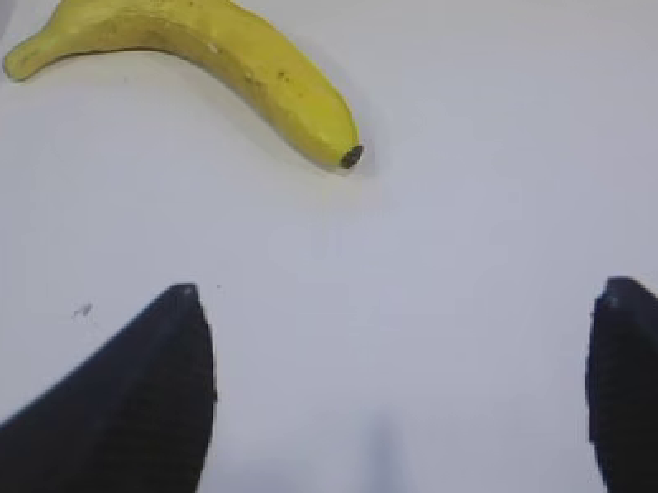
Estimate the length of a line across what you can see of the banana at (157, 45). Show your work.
Actual size ≈ 16.2 cm
Edge pixels: (52, 16), (341, 96)
Apparent size = √((341 - 52)² + (96 - 16)²) = 300 px
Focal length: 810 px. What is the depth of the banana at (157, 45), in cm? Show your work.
Distance from the camera = focal length · actual size / apparent size = 810 · 16.2 / 300 = 43.7 cm
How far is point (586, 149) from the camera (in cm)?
42.1
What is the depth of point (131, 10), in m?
0.43
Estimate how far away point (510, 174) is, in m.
0.41
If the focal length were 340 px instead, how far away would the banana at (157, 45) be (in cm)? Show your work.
Distance from the camera = focal length · actual size / apparent size = 340 · 16.2 / 300 = 18.4 cm
